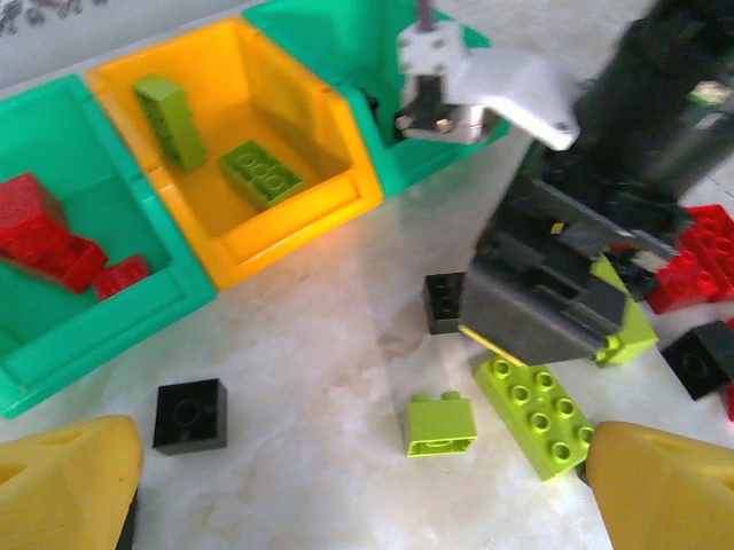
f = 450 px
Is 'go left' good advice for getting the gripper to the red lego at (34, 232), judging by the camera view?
Yes
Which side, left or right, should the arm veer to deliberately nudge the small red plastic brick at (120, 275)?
Left
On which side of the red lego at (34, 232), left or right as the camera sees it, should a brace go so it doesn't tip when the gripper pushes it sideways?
Left
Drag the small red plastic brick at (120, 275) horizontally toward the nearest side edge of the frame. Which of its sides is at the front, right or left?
Left
